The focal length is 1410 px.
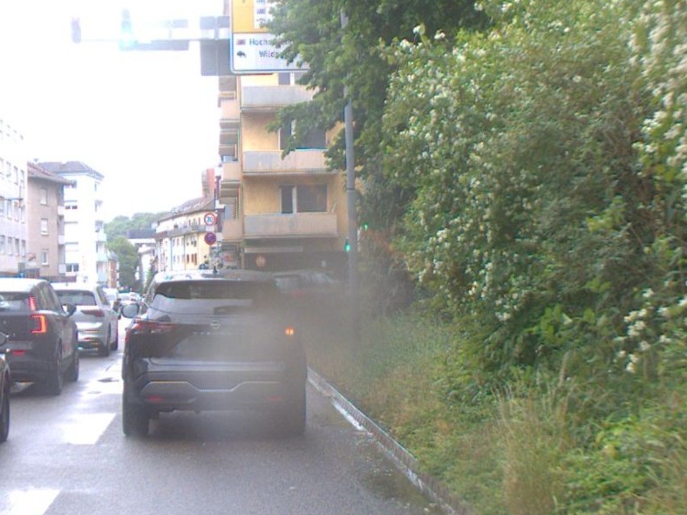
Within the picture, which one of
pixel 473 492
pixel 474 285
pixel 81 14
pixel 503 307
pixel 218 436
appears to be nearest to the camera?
pixel 473 492

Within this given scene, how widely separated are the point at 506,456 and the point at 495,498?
27cm

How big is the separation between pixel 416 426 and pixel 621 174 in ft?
11.1

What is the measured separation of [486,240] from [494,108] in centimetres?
103

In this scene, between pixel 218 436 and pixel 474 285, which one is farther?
pixel 218 436

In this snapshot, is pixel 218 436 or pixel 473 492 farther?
pixel 218 436

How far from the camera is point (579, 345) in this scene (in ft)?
28.4

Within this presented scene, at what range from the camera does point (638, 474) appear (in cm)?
731

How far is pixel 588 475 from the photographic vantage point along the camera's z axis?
7.45m

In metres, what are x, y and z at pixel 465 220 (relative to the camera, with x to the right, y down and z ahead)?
(0.96, -0.27, 11.18)

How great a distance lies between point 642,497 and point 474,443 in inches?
101

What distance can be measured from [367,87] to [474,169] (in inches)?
277

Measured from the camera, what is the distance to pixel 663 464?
23.3 feet

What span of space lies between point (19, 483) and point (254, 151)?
56283mm

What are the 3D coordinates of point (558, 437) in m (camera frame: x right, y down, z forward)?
(1.32, 1.06, 8.79)

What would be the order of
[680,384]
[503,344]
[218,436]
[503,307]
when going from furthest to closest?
[218,436], [503,344], [503,307], [680,384]

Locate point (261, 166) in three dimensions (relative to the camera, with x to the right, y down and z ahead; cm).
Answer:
(-391, -410, 6641)

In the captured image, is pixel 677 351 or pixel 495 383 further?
pixel 495 383

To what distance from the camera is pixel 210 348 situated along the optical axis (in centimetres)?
1303

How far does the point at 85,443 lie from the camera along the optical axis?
42.7 ft

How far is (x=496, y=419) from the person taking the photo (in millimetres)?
9117

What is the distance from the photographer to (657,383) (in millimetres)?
8322

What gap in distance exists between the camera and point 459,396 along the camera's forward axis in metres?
12.0
